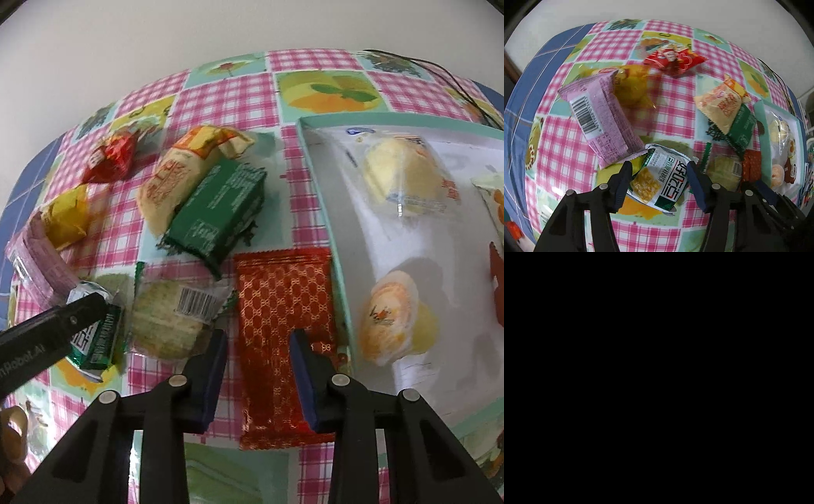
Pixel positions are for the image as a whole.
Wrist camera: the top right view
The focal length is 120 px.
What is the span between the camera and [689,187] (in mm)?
141

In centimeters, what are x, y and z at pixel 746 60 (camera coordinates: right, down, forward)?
(26.3, -21.8, 23.1)

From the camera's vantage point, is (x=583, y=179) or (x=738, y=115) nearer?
(x=583, y=179)

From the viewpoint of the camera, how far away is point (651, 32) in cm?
21.0

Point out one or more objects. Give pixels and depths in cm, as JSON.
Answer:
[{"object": "white-and-green snack packet", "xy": [659, 178], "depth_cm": 11.3}]

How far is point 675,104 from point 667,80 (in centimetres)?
4.4

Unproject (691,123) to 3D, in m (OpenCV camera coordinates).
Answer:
(0.047, -0.013, 0.164)

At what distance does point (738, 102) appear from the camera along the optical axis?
0.473ft

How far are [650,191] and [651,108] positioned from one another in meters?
0.11

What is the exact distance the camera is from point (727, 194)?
2.47 inches

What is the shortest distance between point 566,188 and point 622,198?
0.12m

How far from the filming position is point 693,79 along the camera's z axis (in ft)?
0.61

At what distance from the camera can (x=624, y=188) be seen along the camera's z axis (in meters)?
0.08

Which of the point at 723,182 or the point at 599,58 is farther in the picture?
the point at 599,58

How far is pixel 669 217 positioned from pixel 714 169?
0.282 feet

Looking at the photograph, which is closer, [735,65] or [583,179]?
[583,179]

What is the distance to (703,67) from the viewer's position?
0.637 feet

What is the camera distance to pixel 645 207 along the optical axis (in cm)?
12.8
